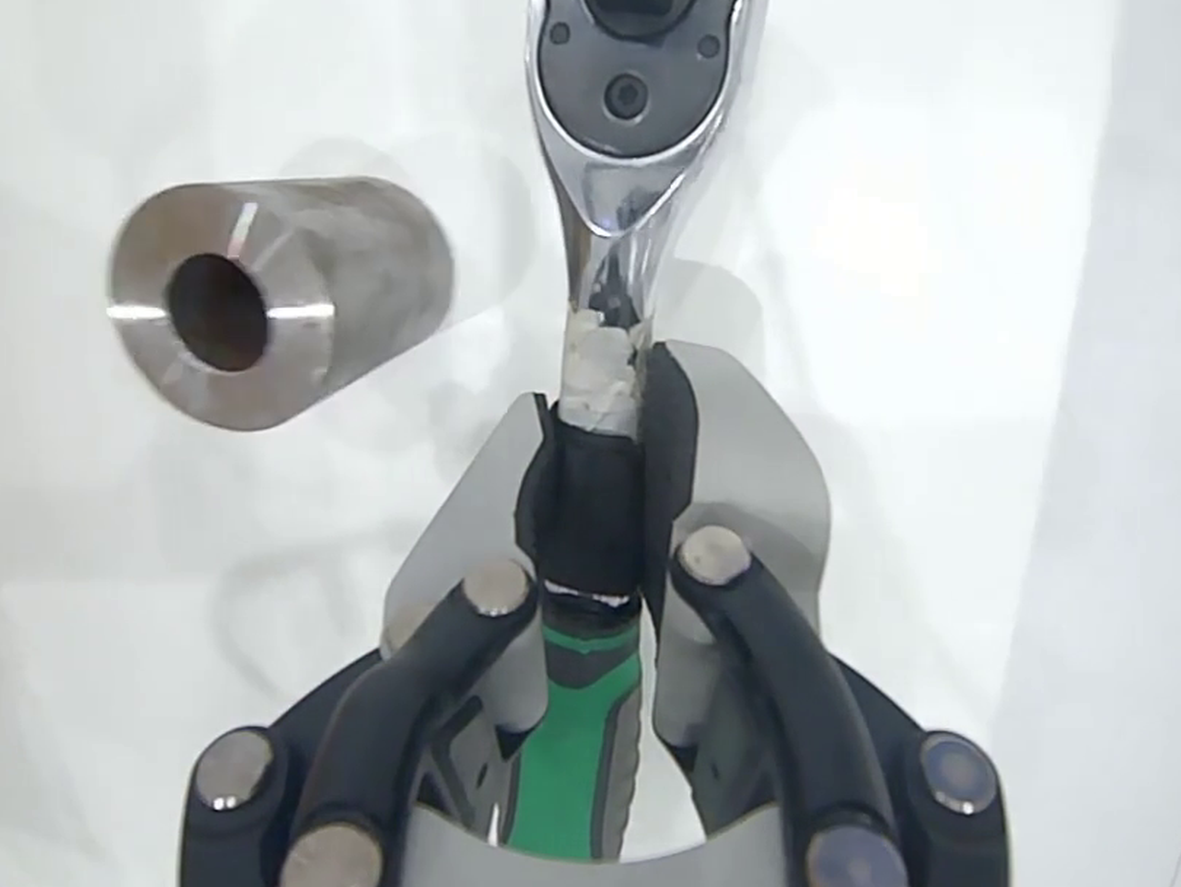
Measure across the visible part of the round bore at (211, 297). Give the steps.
Actual size ~ 1.9 cm
Edge pixels: (191, 257), (246, 368)
Size in pixels = sqrt((246 - 191)**2 + (368 - 257)**2) = 124 px
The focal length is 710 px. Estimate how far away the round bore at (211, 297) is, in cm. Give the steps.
Distance = focal length * actual size / size in pixels = 710 * 1.9 / 124 = 10.9 cm
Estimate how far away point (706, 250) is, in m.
0.14
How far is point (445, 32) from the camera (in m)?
0.14
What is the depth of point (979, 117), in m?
0.13
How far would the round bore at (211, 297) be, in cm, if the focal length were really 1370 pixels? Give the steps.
Distance = focal length * actual size / size in pixels = 1370 * 1.9 / 124 = 21.0 cm
